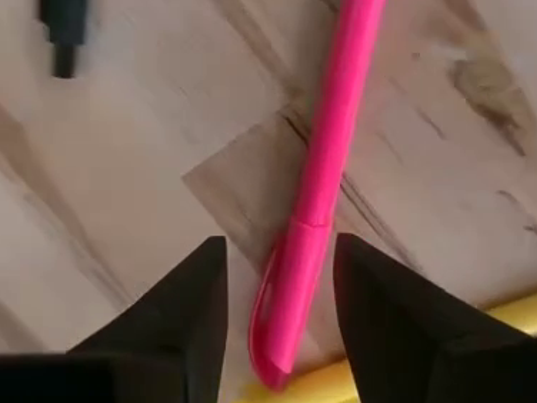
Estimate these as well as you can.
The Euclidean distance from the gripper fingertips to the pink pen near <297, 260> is 2.4 centimeters.
